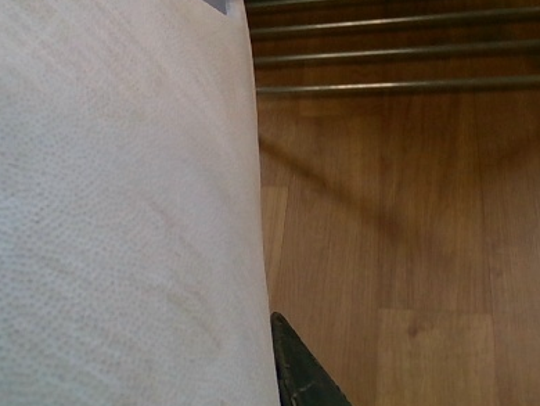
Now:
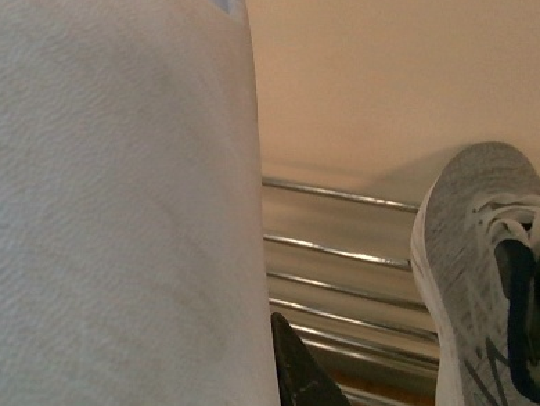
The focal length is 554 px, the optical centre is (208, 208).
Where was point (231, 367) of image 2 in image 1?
moved
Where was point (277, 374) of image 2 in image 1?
on the gripper
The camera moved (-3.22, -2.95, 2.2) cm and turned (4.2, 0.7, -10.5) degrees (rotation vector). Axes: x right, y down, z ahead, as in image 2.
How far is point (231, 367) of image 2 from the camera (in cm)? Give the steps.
In image 1: it moved, so can't triangulate
Depth by eye: about 7.0 cm
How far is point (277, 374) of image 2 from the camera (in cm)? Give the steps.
In image 1: it moves with the camera, so can't triangulate
Depth by eye: about 7.6 cm
